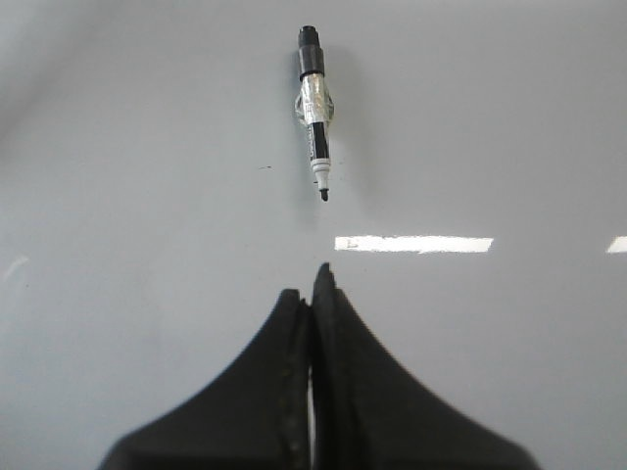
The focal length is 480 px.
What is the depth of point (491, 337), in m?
0.36
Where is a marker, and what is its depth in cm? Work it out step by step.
Position in the image: (314, 105)
Edges: (314, 27), (314, 172)
Size in the image = 172 - 27 = 145 px
Real size ≈ 11.0 cm
Depth = focal length × real size / size in the image = 480 × 11.0 / 145 = 36.4 cm
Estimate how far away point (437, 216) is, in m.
0.38
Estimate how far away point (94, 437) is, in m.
0.34
